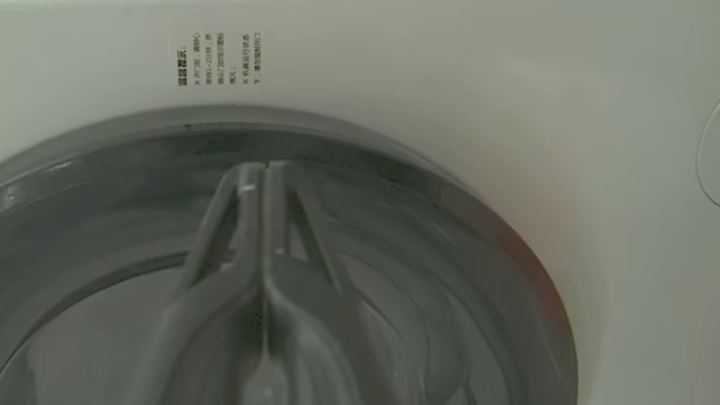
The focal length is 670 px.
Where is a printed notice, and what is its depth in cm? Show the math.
Position in the image: (216, 57)
Endpoints: (172, 59), (263, 59)
Size in the image = 263 - 172 = 91 px
Actual size ≈ 5.2 cm
Distance from the camera = focal length * actual size / size in the image = 670 * 5.2 / 91 = 38.3 cm
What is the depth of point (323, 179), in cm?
36.2
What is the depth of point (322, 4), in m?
0.382
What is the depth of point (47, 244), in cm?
36.9
